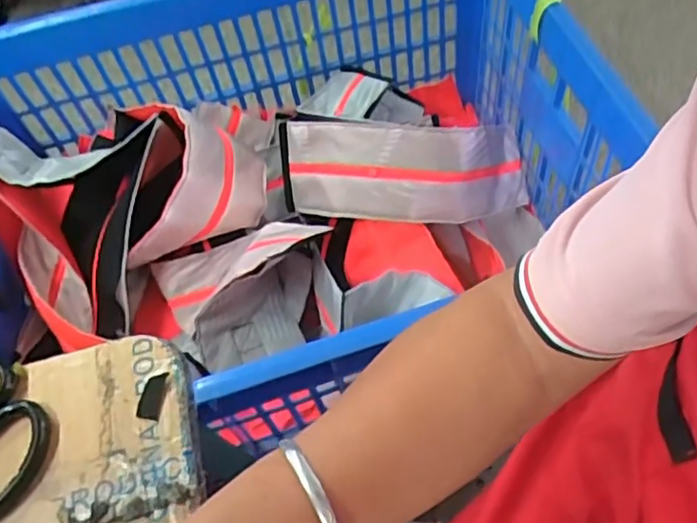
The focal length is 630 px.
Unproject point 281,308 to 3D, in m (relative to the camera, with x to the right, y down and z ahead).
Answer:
(-0.088, 0.063, 0.855)

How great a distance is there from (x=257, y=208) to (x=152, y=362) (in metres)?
0.48

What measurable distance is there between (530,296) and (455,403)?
0.220ft

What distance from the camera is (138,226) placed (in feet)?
3.08

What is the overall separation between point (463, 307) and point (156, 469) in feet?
0.64

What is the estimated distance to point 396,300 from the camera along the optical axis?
0.77 meters

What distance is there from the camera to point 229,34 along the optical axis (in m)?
0.95

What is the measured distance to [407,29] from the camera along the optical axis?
1051mm

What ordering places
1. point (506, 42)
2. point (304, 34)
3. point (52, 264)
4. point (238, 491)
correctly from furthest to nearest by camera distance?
point (304, 34) > point (506, 42) > point (52, 264) > point (238, 491)

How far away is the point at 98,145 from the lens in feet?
3.00

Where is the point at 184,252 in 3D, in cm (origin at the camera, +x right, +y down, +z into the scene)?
(-22.3, -1.3, 88.5)

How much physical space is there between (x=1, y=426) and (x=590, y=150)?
27.82 inches

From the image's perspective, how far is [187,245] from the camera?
873 mm

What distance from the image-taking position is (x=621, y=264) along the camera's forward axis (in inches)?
10.98

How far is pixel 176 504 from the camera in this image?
0.35m

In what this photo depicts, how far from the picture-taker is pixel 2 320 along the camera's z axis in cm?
79.4

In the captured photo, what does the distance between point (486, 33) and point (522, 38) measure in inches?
5.47

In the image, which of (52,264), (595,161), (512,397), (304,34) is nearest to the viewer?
(512,397)

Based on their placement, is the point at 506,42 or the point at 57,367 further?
the point at 506,42

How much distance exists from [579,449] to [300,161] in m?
0.55

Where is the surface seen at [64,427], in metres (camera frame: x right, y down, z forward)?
(-0.166, 0.097, 0.384)

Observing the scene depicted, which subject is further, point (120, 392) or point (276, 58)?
point (276, 58)

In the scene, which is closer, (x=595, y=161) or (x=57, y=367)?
(x=57, y=367)
